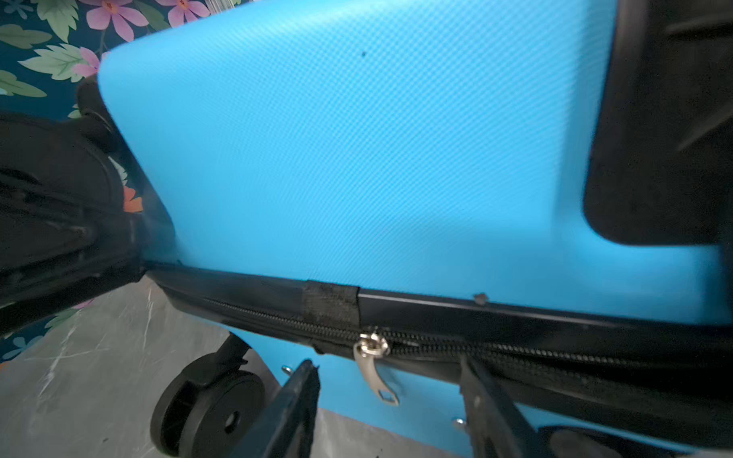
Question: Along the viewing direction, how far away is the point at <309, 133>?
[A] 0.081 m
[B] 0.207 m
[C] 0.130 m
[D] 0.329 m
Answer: [A]

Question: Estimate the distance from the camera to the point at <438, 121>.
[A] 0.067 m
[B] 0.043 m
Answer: [A]

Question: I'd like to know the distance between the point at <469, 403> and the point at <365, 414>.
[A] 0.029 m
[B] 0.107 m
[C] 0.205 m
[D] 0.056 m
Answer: [B]

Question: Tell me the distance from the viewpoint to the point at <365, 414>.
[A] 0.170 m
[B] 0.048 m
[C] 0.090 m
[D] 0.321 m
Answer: [A]

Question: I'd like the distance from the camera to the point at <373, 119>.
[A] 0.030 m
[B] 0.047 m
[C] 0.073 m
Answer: [C]

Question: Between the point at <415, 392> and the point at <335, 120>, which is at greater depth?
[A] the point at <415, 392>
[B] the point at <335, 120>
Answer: [A]

